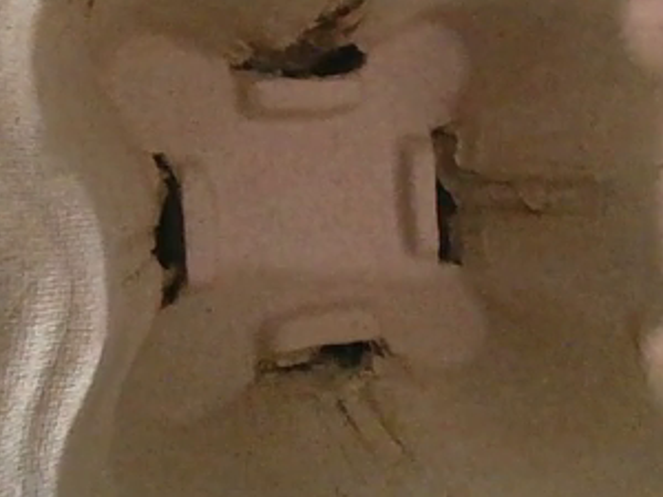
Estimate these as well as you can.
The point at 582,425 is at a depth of 12.2 cm.
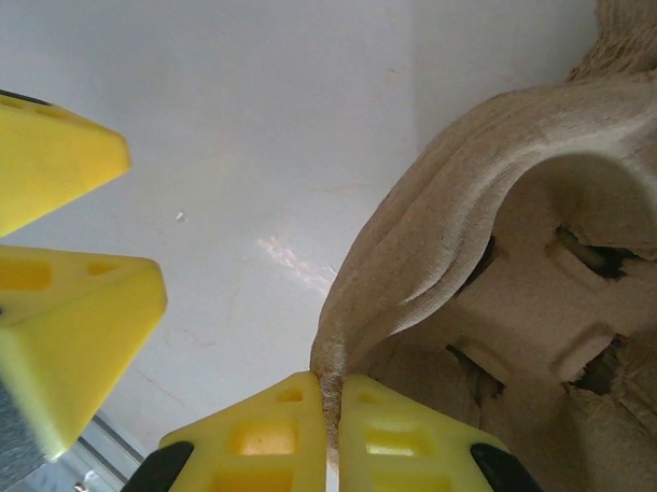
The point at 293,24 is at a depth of 18.1 cm.
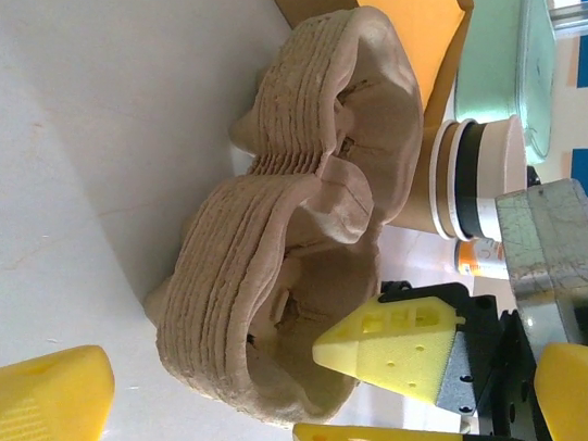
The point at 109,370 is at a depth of 9.9 cm.
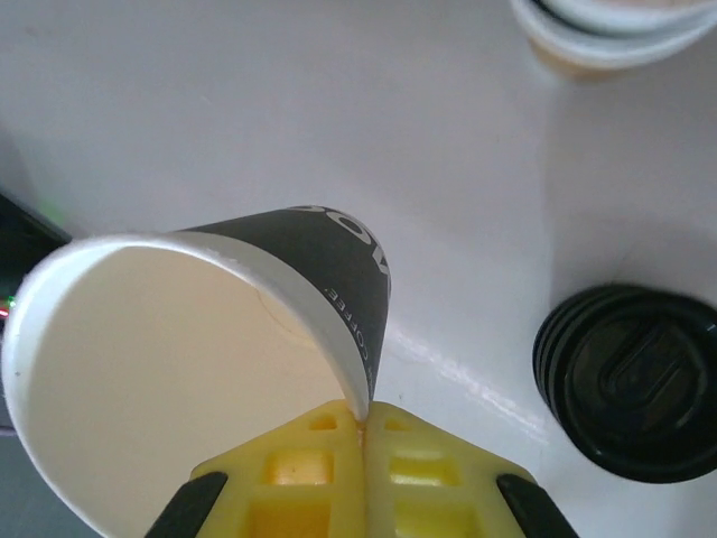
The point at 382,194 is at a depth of 29.1 cm.
